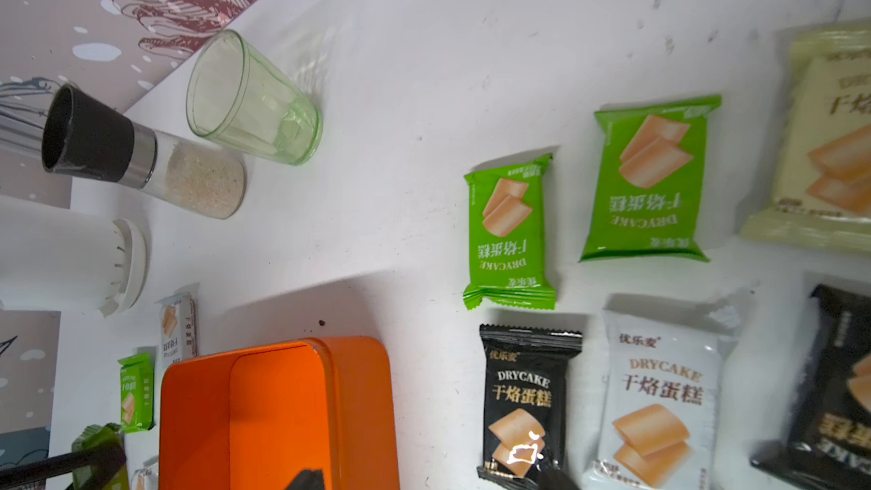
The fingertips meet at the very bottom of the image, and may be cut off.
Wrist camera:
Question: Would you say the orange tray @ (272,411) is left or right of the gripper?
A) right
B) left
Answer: B)

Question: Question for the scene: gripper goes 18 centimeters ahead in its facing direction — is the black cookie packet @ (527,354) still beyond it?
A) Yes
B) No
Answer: B)

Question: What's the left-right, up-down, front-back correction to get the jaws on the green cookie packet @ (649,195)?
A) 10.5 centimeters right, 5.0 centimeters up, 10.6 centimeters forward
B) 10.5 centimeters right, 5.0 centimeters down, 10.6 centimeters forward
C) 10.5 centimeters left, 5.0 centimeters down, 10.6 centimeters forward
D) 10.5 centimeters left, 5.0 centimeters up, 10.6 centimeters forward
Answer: A)

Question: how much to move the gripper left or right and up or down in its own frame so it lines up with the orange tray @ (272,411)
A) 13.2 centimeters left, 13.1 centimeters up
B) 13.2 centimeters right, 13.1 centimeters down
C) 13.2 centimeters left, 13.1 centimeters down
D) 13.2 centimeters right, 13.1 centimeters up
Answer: C)

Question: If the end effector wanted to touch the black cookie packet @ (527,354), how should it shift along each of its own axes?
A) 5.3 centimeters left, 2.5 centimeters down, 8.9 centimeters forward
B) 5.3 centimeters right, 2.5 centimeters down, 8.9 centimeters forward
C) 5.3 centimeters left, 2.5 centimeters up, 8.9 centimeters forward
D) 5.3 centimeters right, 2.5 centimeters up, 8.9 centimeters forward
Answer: B)

